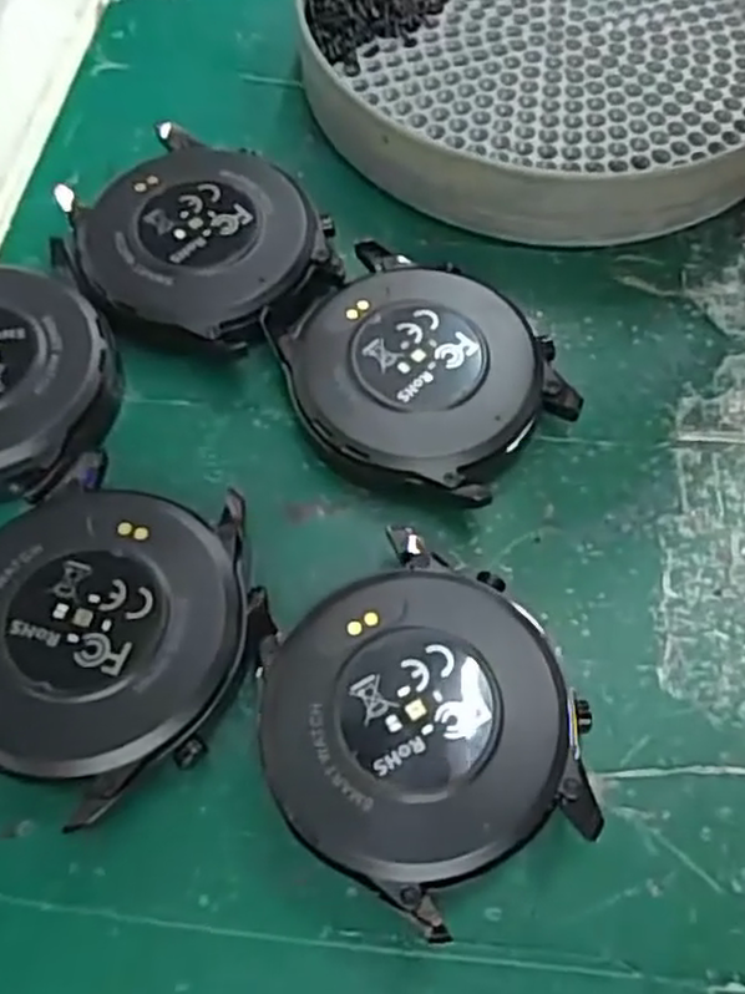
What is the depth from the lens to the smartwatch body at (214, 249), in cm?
16.8
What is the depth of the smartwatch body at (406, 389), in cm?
15.7
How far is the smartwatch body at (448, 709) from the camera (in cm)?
12.8
